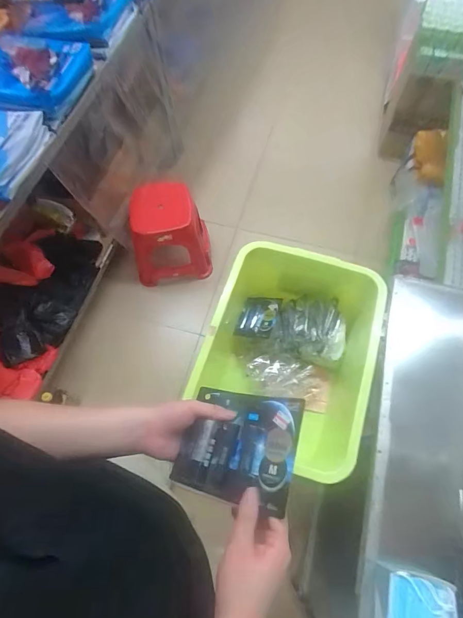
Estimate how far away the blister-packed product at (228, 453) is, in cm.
46.0
